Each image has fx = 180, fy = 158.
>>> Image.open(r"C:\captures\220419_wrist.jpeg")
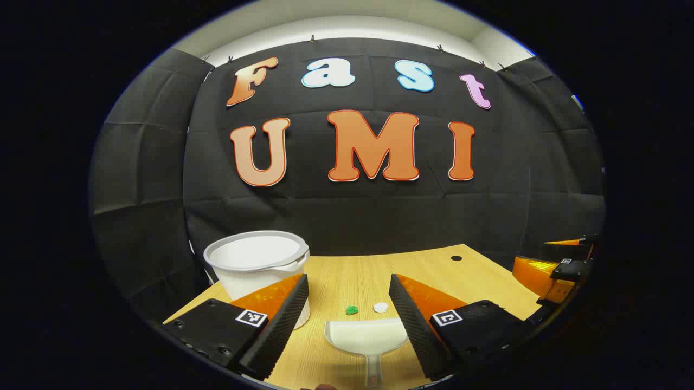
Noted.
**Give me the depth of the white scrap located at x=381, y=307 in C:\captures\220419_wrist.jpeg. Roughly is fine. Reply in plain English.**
352 millimeters from the camera.

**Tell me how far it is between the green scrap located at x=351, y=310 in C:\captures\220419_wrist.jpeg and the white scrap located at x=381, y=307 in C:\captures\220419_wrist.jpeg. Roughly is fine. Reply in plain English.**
About 79 millimeters.

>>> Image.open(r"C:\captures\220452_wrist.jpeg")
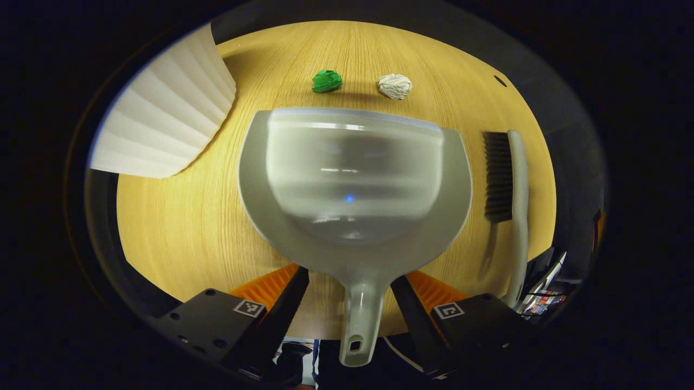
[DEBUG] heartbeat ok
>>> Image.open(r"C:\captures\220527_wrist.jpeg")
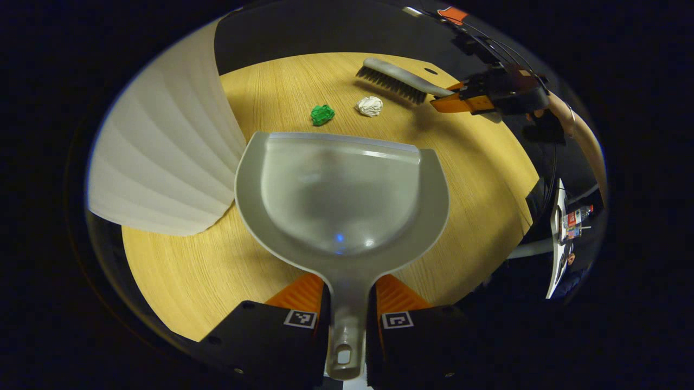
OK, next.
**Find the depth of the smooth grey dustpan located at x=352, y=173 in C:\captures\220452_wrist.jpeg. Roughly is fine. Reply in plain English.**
The depth is 161 millimeters.

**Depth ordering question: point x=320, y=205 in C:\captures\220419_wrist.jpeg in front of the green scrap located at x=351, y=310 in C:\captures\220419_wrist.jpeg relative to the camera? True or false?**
false

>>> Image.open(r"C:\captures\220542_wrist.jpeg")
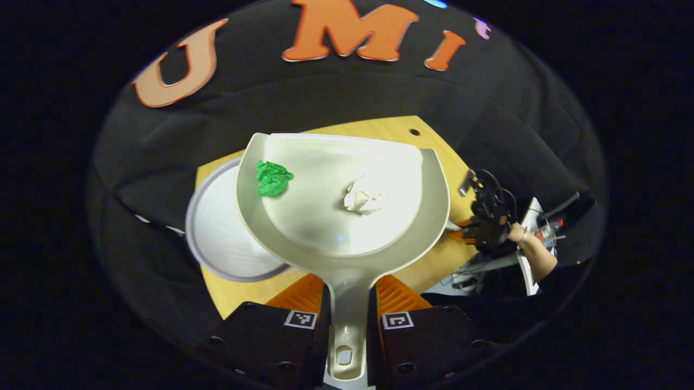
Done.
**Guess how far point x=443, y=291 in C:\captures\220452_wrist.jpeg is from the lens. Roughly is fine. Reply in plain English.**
Its depth is about 84 millimeters.

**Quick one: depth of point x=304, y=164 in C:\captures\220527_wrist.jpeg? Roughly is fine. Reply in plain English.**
Approximately 164 millimeters.

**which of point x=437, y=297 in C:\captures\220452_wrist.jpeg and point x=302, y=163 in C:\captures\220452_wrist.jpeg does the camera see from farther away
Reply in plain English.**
That's point x=302, y=163 in C:\captures\220452_wrist.jpeg.

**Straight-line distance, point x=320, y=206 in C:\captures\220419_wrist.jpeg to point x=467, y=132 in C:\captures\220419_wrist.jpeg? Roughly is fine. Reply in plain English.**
Around 830 millimeters, point to point.

